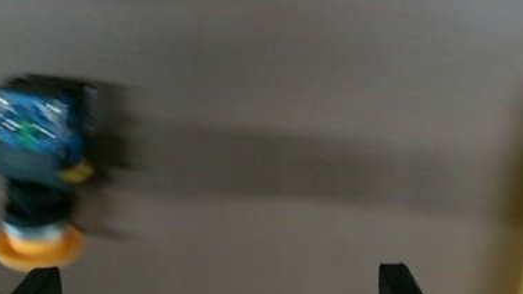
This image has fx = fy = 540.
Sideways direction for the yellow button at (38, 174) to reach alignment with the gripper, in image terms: right.
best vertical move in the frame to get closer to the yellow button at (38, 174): up
